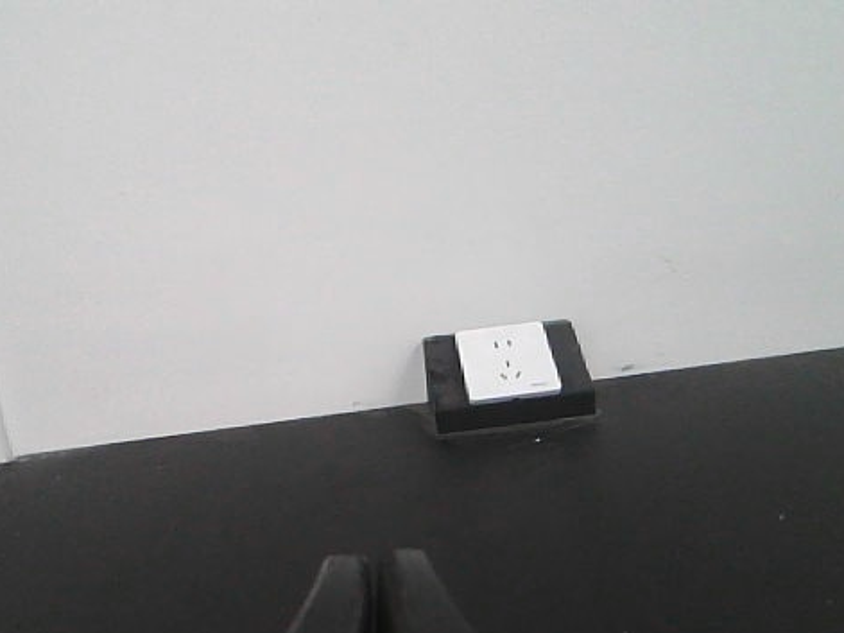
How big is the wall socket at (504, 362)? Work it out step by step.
Actual span ≈ 8.4 cm
Endpoints: (462, 368), (553, 356)
Span in the image = √((553 − 462)² + (368 − 356)²) = 92 px
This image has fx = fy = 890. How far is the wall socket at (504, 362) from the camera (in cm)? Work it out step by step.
Distance from the camera = focal length × actual span ÷ span in the image = 890 × 8.4 ÷ 92 = 81.3 cm
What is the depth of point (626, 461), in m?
0.70
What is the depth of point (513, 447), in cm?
75.3
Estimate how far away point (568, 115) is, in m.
0.80
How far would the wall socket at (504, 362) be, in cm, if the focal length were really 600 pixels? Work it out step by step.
Distance from the camera = focal length × actual span ÷ span in the image = 600 × 8.4 ÷ 92 = 54.8 cm
